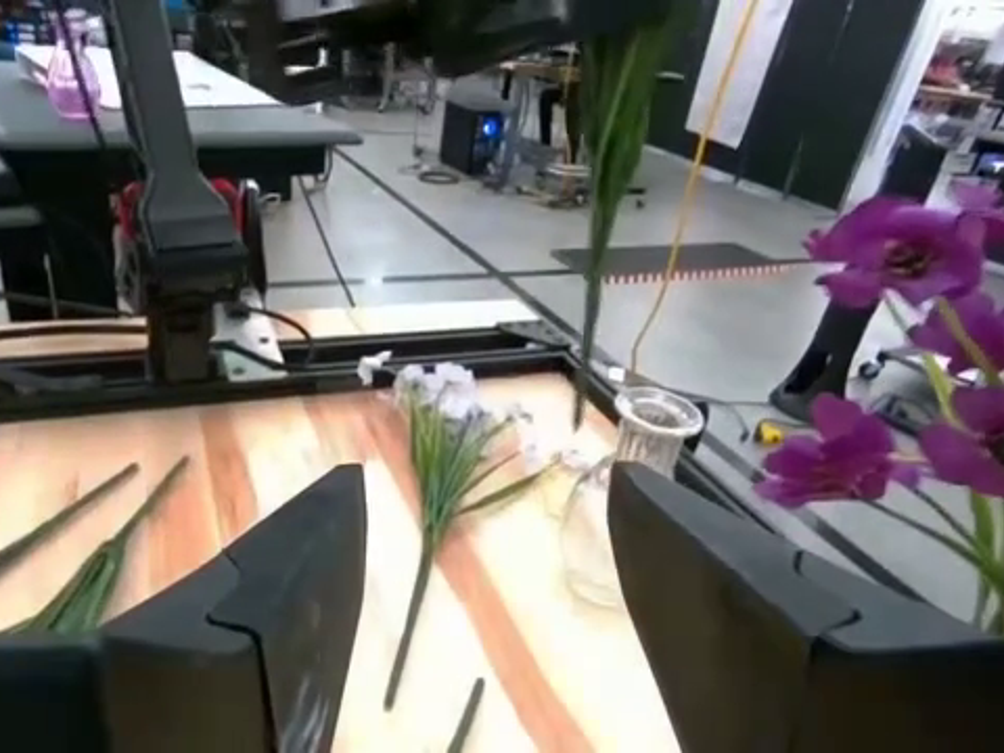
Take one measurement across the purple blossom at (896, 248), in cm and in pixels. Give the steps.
Actual size ≈ 2.1 cm
Edge pixels: (894, 199), (898, 290)
Size in pixels = √((898 - 894)² + (290 - 199)²) = 91 px
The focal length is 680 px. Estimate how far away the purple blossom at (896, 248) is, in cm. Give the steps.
Distance = focal length × actual size / size in pixels = 680 × 2.1 / 91 = 15.7 cm
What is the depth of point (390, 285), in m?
3.08
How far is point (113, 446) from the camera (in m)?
0.51
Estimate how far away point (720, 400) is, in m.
2.54
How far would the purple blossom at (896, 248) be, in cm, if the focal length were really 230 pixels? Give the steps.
Distance = focal length × actual size / size in pixels = 230 × 2.1 / 91 = 5.3 cm
